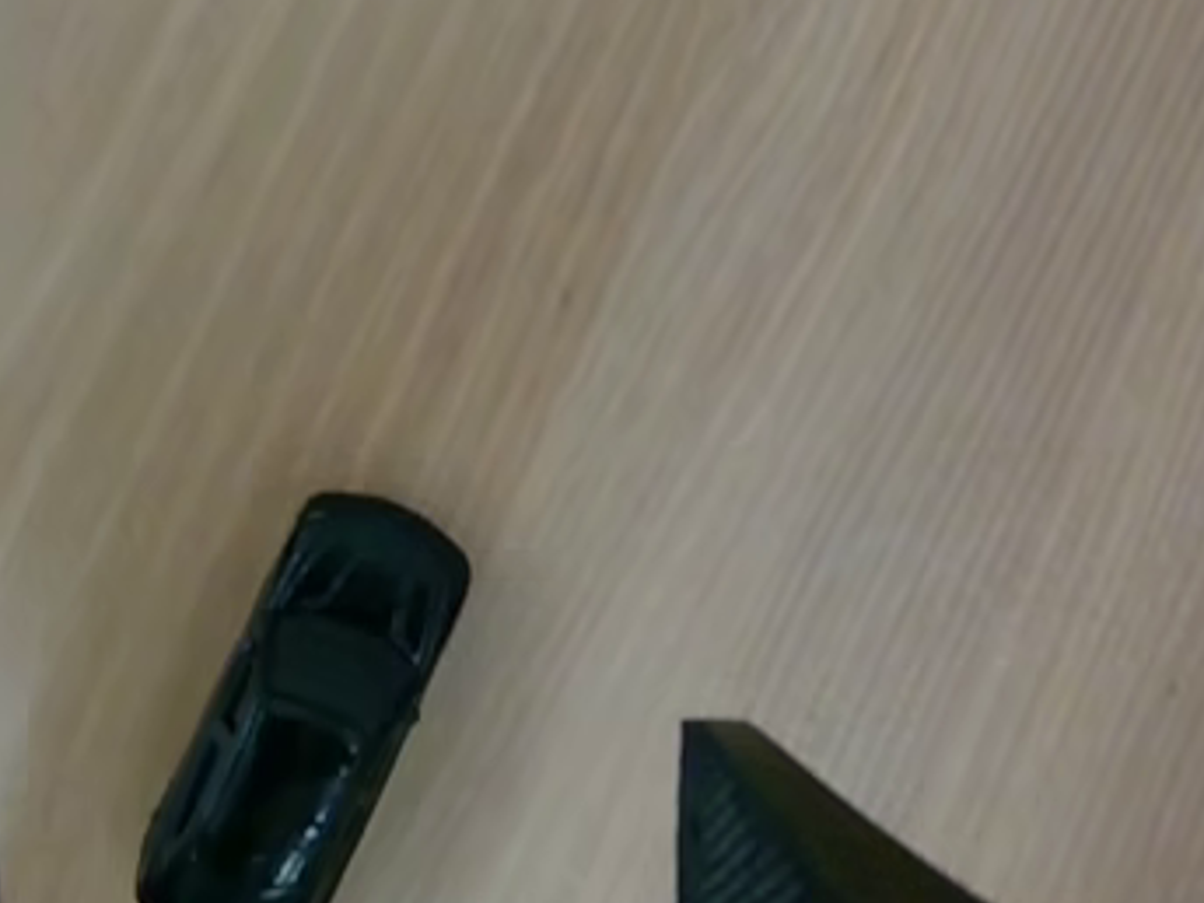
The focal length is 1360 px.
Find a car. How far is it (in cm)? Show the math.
Position in the image: (316, 701)
Edge pixels: (217, 690), (387, 772)
Size in pixels = √((387 − 217)² + (772 − 690)²) = 189 px
Real size ≈ 2.7 cm
Distance from the camera = focal length × real size ÷ size in pixels = 1360 × 2.7 ÷ 189 = 19.4 cm
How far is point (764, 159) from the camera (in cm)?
21.6
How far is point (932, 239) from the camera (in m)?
0.220
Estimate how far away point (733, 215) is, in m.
0.215
